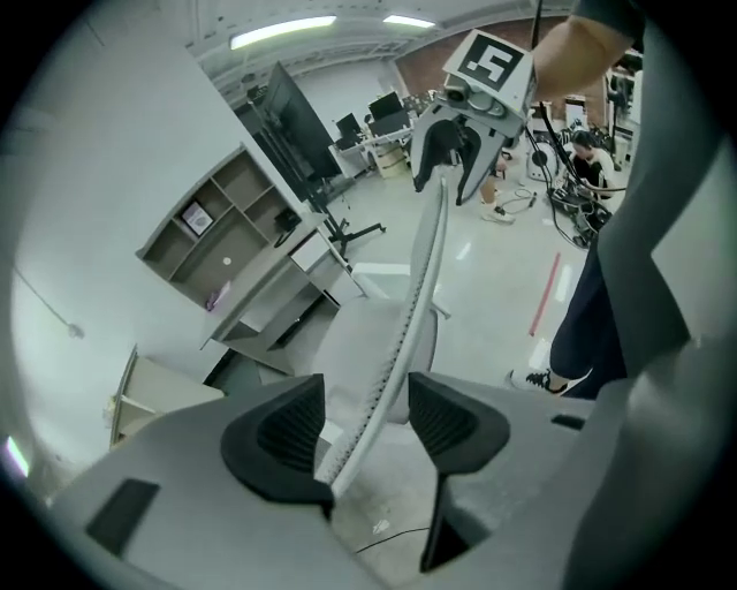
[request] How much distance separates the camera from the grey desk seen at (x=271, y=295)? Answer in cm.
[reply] about 121.8 centimetres
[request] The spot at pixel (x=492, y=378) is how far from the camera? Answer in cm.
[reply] about 68.9 centimetres
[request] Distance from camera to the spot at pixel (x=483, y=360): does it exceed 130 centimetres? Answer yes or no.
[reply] no
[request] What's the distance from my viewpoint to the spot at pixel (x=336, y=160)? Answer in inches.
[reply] about 123.9 inches
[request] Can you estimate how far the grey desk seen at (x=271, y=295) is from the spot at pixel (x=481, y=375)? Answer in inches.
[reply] about 56.6 inches
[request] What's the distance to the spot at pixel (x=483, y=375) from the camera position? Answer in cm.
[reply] about 72.0 centimetres
